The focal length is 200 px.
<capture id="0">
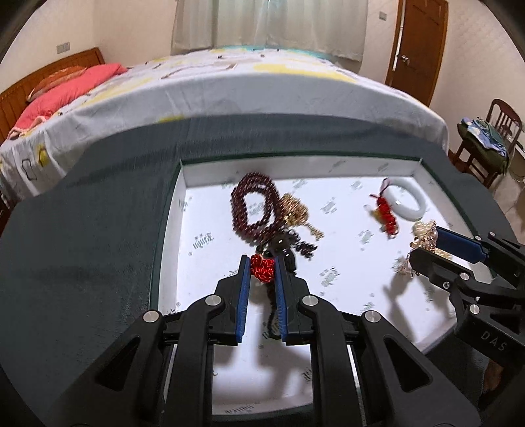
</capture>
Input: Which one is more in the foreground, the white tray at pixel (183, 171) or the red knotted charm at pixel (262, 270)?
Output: The red knotted charm.
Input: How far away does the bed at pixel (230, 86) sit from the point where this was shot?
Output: 37.0 cm.
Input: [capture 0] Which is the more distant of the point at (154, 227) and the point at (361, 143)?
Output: The point at (361, 143).
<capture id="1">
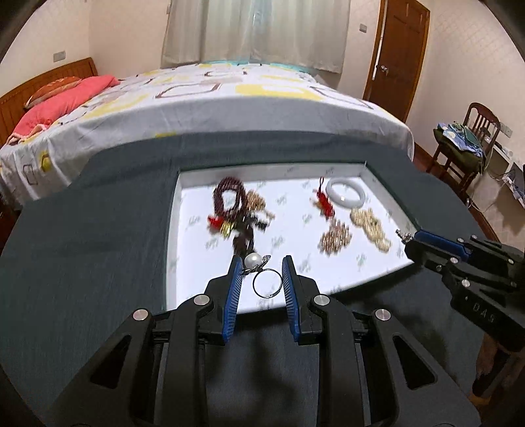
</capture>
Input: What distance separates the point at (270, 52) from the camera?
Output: 136.5 cm.
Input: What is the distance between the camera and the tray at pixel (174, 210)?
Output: 23.8 cm.
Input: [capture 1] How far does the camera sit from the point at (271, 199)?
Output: 29.0 cm.
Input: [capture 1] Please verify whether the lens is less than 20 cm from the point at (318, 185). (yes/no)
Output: No.
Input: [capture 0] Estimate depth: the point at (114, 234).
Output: 16.5 cm.
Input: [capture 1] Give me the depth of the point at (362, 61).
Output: 148.7 cm.
